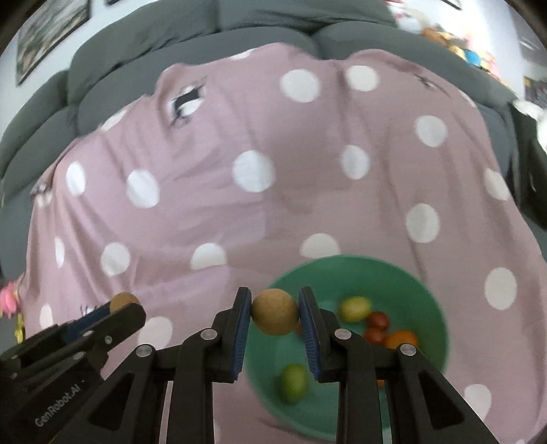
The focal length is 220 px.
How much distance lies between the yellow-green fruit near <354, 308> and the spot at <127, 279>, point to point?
approximately 15.1 inches
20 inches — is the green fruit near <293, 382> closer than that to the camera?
yes
